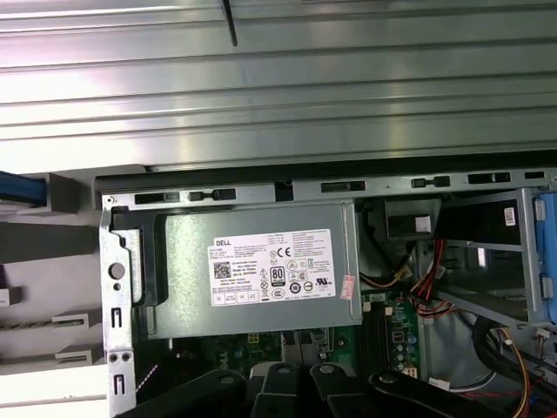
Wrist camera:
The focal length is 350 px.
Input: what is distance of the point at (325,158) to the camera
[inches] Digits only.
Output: 14.9
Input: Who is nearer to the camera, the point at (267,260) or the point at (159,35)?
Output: point at (267,260)
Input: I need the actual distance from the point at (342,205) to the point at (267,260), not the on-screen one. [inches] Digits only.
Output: 2.3
